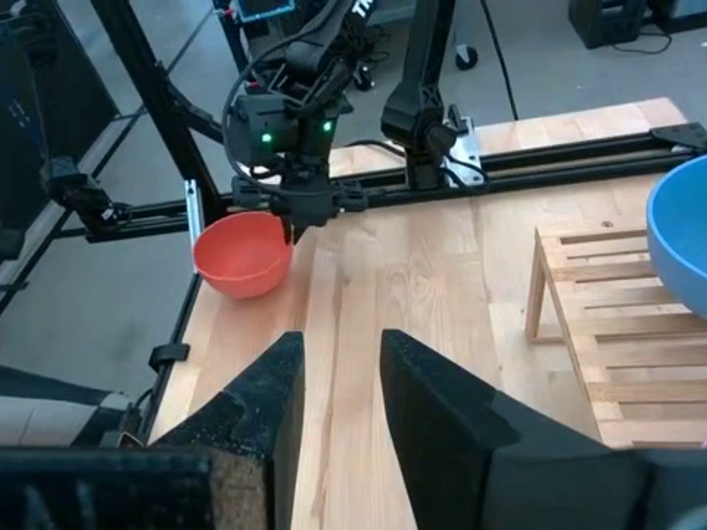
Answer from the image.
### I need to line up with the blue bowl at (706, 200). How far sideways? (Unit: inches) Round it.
Just about 12 in to the right.

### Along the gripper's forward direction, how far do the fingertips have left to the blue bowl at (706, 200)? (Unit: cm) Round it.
The blue bowl at (706, 200): 25 cm.

